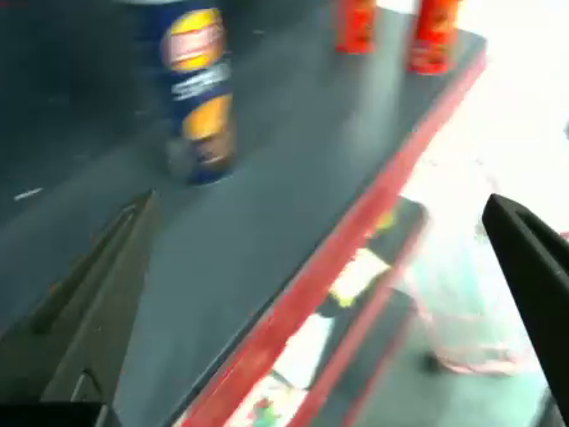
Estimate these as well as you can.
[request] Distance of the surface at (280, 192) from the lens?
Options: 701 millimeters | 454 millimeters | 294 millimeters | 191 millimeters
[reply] 454 millimeters
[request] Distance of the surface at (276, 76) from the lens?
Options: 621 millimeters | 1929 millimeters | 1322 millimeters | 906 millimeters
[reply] 621 millimeters
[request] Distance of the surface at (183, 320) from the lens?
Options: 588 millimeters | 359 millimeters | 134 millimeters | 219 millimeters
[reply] 359 millimeters
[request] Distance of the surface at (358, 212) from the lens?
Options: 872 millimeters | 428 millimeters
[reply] 428 millimeters
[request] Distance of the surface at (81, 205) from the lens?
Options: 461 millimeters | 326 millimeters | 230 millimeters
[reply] 461 millimeters
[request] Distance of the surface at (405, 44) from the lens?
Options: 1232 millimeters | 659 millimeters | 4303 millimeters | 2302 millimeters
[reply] 659 millimeters
